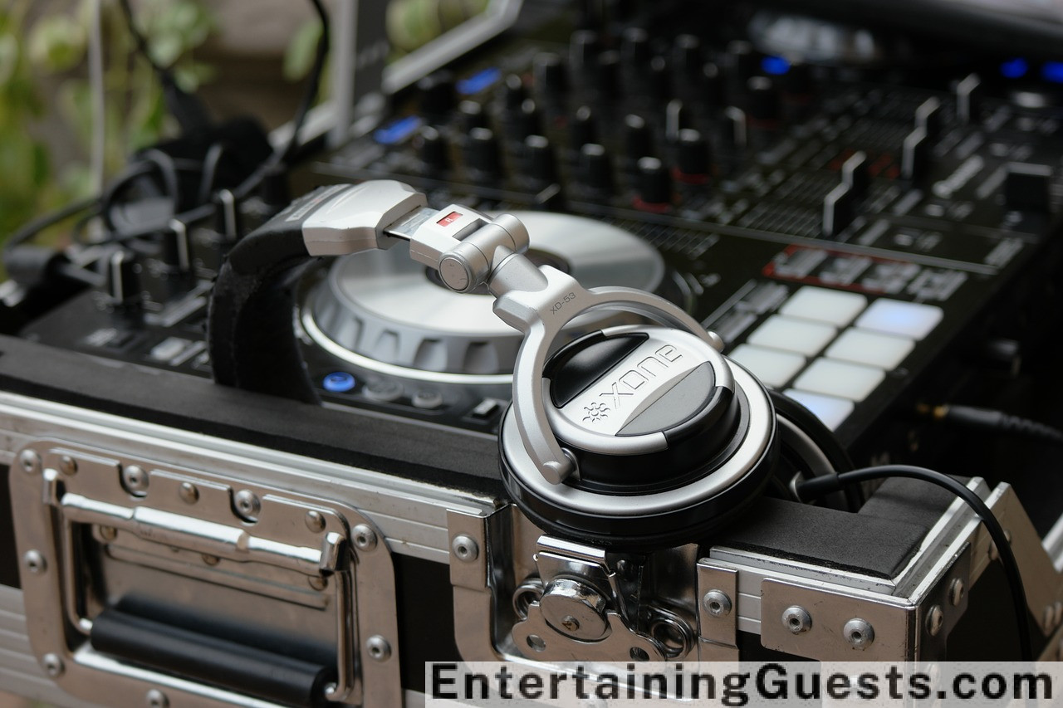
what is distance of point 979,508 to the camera Roughly 72.4 centimeters
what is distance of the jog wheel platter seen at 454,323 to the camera Roughly 89.9 centimeters
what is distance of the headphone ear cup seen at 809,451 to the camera Roughly 77.5 centimeters
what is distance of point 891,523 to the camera Roughly 72.5 centimeters
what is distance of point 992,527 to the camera Roughly 72.9 centimeters
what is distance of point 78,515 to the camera Roughly 84.7 centimeters
